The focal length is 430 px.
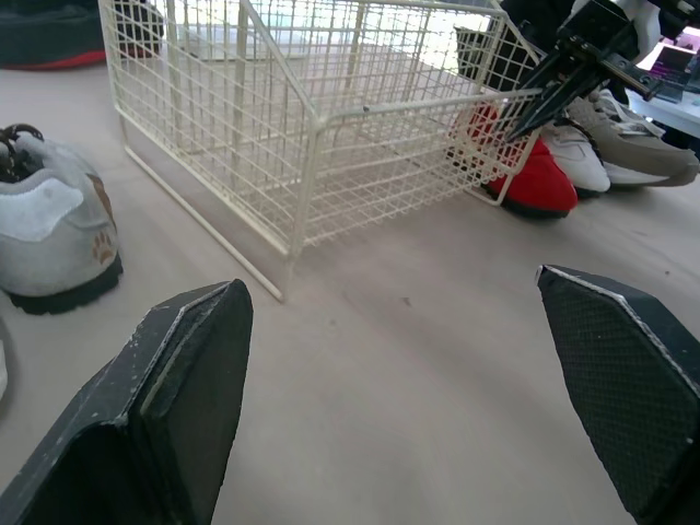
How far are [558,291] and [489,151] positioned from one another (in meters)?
0.294

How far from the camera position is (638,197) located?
47.4 centimetres

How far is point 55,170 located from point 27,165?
0.80 inches

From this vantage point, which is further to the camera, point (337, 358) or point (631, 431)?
point (337, 358)

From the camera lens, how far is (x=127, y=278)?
0.222 meters

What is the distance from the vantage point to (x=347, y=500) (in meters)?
0.150

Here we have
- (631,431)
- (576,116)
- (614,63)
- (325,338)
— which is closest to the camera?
(631,431)

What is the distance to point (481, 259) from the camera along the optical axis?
12.01 inches

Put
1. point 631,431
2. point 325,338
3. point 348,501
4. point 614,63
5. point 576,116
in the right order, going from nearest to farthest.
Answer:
point 631,431 → point 348,501 → point 325,338 → point 614,63 → point 576,116

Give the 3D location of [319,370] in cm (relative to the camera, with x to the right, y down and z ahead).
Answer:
(-1.5, 5.0, 19.6)

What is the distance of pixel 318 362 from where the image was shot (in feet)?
0.655

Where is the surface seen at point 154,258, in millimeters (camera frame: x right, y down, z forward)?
(-110, -1, 239)

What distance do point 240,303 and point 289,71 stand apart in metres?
0.128

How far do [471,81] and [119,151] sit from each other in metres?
0.300

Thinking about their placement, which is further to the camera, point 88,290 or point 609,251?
point 609,251

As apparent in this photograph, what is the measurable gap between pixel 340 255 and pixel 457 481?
0.152 meters

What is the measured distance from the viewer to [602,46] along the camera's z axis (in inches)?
11.68

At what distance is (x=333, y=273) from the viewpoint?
0.258 meters

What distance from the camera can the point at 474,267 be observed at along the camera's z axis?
29.3 centimetres

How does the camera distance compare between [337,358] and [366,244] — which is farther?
[366,244]

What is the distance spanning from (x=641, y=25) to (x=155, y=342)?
360 mm

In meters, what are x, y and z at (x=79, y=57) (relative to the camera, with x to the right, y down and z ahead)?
(-0.287, -0.212, 0.446)

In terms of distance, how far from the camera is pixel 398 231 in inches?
12.40
